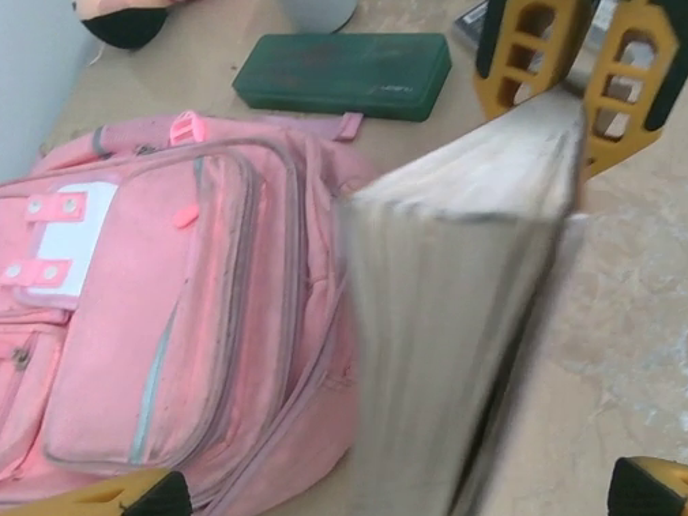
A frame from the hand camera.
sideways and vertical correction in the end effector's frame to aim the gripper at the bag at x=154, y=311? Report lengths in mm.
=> Left: 156 mm and down: 92 mm.
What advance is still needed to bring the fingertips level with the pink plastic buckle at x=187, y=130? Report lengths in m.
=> 0.391 m.
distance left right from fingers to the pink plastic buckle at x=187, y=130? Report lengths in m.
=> Left: 0.175 m.
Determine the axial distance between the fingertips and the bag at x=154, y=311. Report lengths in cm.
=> 23.4 cm.
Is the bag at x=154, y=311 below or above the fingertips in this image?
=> Above.
